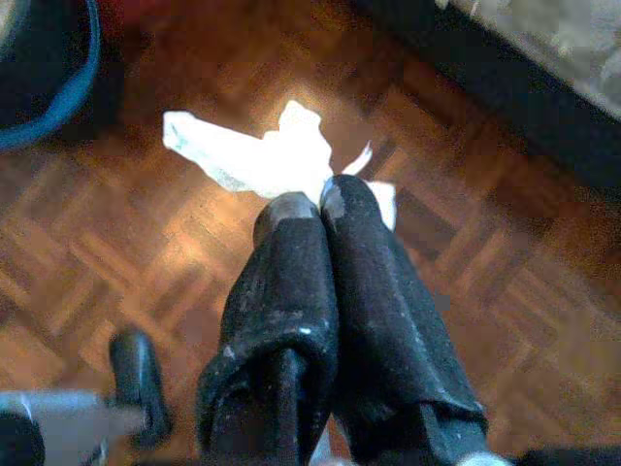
[request] camera-to-spot at pixel (447, 228) minus camera-to-crumpled white tissue seen at (267, 155)?
[reply] 56.6cm
[request] How far back from the lens is the spot at pixel (177, 291)?
[reply] 65.1cm
[request] Give me the depth of the spot at pixel (161, 296).
[reply] 65.0cm
